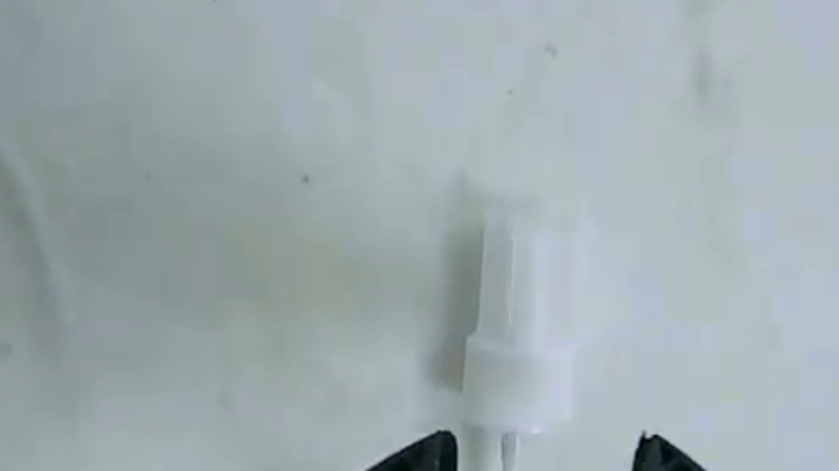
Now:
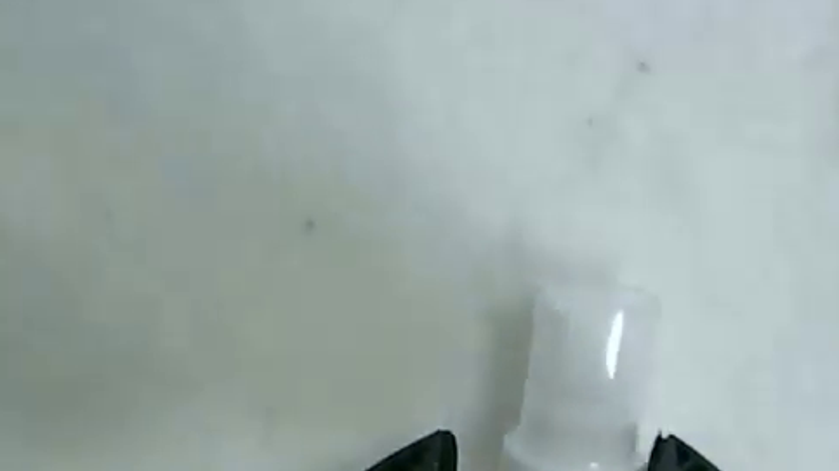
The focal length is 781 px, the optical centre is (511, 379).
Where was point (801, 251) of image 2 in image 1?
[681, 193]
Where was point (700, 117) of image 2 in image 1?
[594, 87]
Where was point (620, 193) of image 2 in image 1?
[536, 149]
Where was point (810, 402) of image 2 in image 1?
[698, 317]
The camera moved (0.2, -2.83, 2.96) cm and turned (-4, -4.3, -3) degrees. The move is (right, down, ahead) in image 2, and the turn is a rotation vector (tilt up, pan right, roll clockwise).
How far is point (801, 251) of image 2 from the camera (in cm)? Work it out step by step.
In image 1: (681, 193)
Lens distortion: small
With the camera's turn undone = (681, 193) rotated by (4, 4.3, 3) degrees = (759, 141)
Disparity in y = 141 − 251 = -110 px
Pixels from centre = 141 − 379 = -238 px
Depth = (focal length × move down − pixels from centre × move ahead) ÷ disparity = (781 × (-2.83) − (-238) × 2.96) ÷ (-110) = (-2210.23 − (-704.48)) ÷ (-110) = -1505.75 ÷ (-110) = 13.7 cm
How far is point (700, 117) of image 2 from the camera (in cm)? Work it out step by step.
In image 1: (594, 87)
Lens distortion: small
With the camera's turn undone = (594, 87) rotated by (4, 4.3, 3) degrees = (675, 26)
Disparity in y = 26 − 117 = -91 px
Pixels from centre = 26 − 379 = -353 px
Depth = (focal length × move down − pixels from centre × move ahead) ÷ disparity = (781 × (-2.83) − (-353) × 2.96) ÷ (-91) = (-2210.23 − (-1044.88)) ÷ (-91) = -1165.35 ÷ (-91) = 12.8 cm
